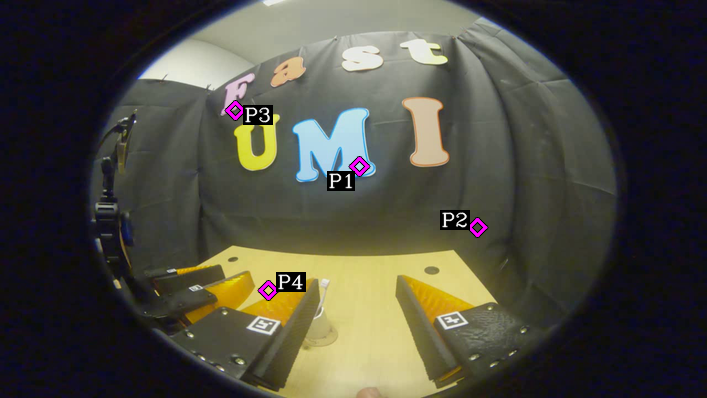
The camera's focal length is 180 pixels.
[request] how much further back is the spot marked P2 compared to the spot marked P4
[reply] About 8.0 cm
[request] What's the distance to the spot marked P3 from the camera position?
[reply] About 76.2 cm
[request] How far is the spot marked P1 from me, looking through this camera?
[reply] About 65.5 cm
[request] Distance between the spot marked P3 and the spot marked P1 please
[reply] About 91.2 cm
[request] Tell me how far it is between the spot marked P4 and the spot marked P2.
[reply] About 82.6 cm
